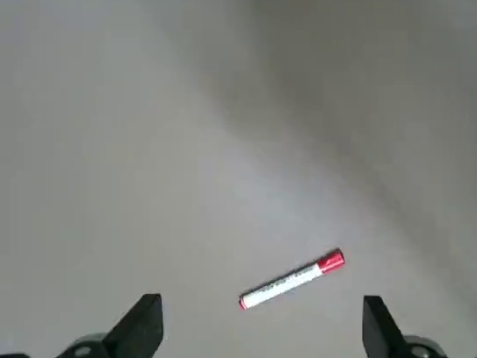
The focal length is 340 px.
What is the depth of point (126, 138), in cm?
38.1
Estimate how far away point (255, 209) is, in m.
0.403
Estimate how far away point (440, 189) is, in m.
0.396
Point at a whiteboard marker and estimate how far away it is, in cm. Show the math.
Position in the image: (335, 259)
Edge pixels: (239, 305), (343, 255)
Size in the image = √((343 - 239)² + (305 - 255)²) = 115 px
Real size ≈ 14.5 cm
Depth = focal length × real size / size in the image = 340 × 14.5 / 115 = 42.9 cm
